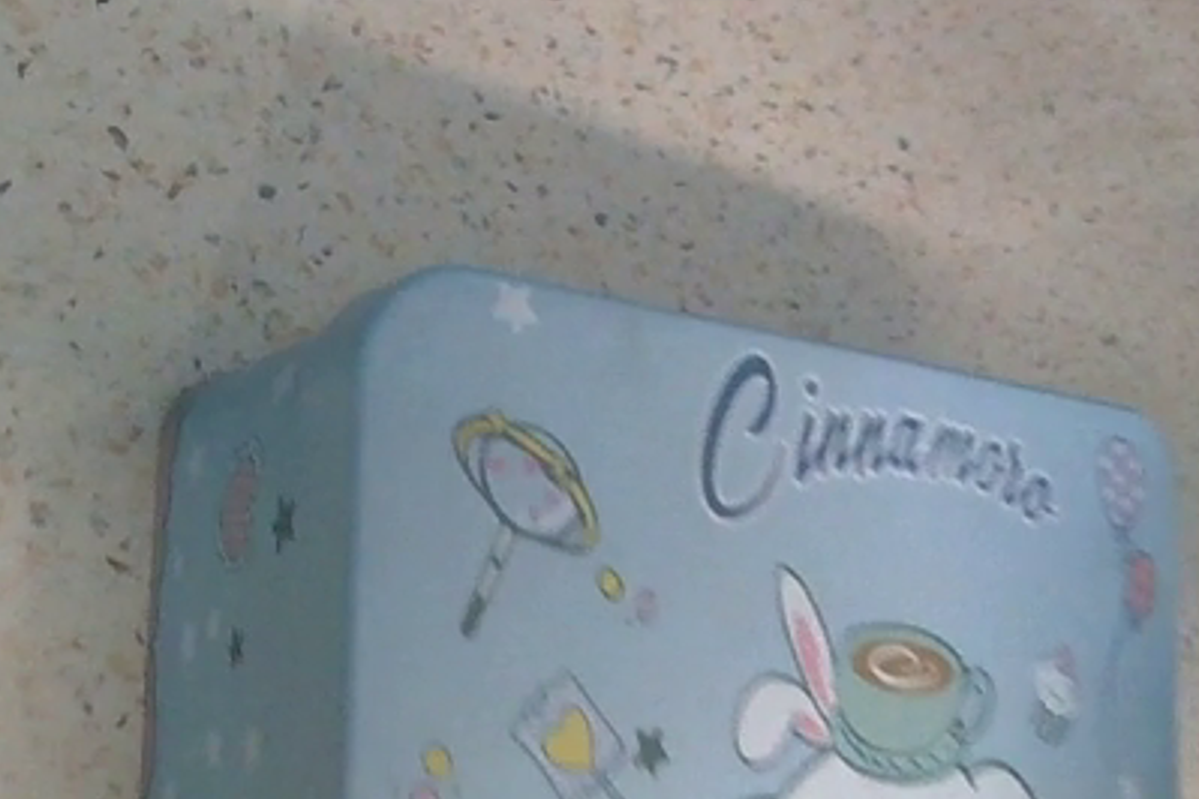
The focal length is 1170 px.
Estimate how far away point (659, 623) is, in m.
0.146
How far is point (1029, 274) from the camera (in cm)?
34.0
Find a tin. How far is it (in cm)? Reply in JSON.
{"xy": [662, 662], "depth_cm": 14.6}
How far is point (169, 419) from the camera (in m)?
0.188
